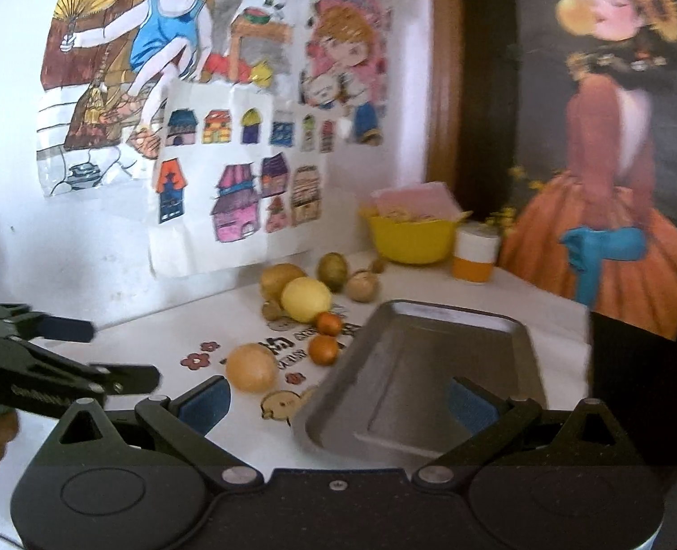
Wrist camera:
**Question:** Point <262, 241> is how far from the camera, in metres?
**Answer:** 0.500 m

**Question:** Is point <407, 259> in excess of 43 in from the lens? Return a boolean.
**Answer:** false

